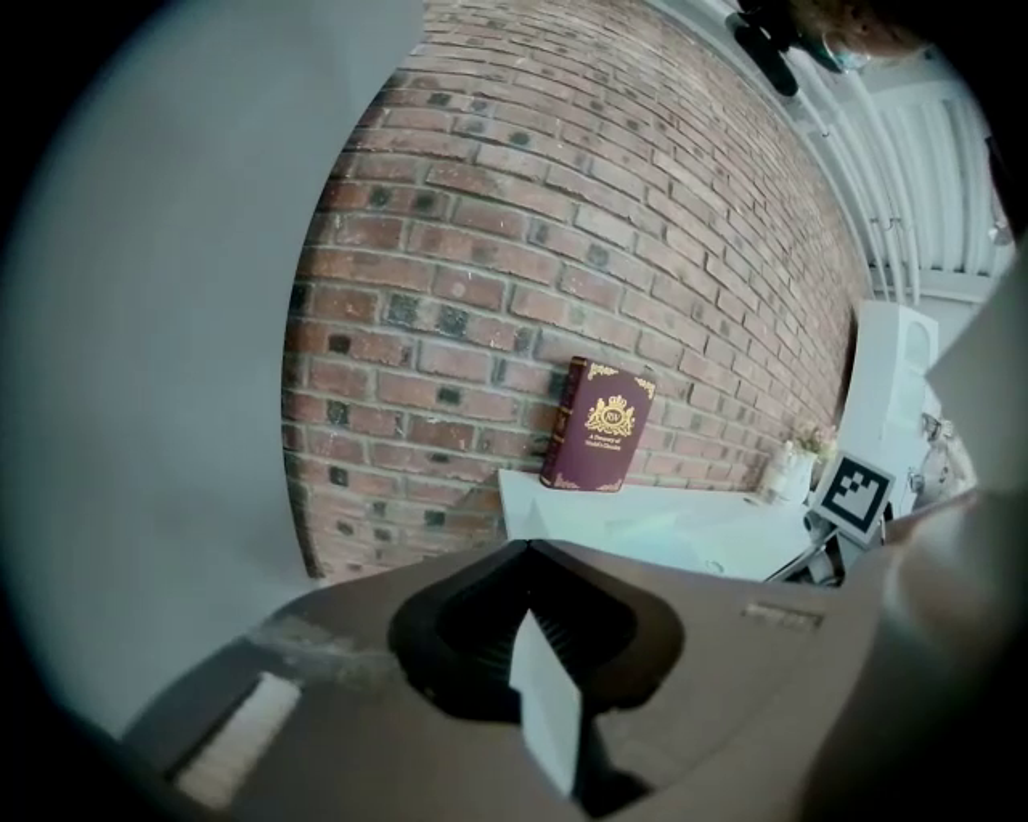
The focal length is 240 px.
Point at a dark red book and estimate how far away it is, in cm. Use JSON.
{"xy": [604, 403], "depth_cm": 37.4}
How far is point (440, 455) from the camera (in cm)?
39.3
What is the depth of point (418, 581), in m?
0.06
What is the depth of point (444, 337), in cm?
34.6
